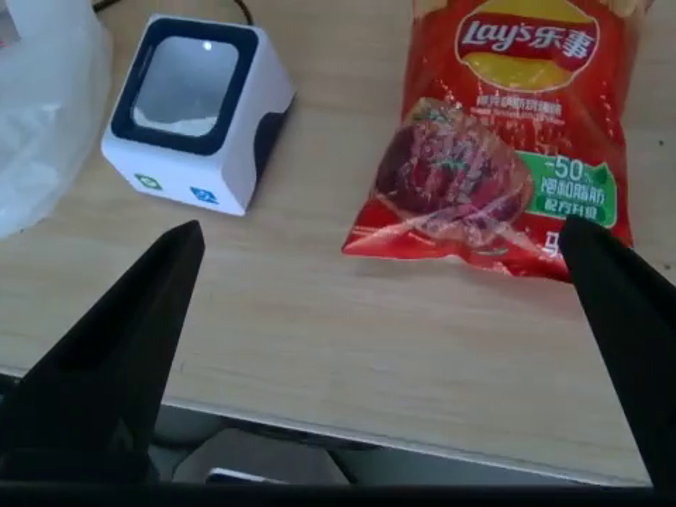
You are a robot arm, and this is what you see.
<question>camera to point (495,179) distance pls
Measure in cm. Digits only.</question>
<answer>25.6</answer>
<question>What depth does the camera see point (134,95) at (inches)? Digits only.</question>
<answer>12.0</answer>
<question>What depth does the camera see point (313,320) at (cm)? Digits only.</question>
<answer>30.0</answer>
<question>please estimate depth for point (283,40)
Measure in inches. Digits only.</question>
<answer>15.2</answer>
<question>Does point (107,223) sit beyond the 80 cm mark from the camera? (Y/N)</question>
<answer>N</answer>
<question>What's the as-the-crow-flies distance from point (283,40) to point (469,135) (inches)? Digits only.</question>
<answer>8.1</answer>
